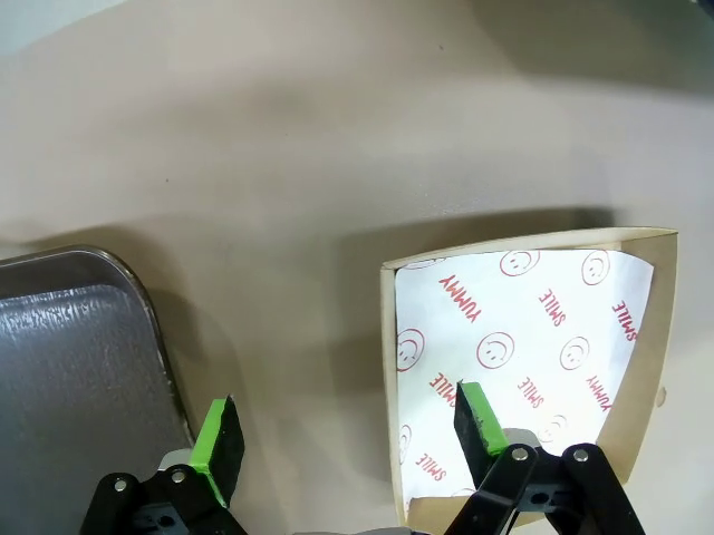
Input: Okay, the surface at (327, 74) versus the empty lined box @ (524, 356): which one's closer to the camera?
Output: the surface at (327, 74)
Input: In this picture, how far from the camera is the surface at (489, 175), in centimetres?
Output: about 15.5 centimetres
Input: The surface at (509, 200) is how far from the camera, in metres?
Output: about 0.157 metres
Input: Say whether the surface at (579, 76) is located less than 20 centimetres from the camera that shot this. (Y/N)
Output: Y
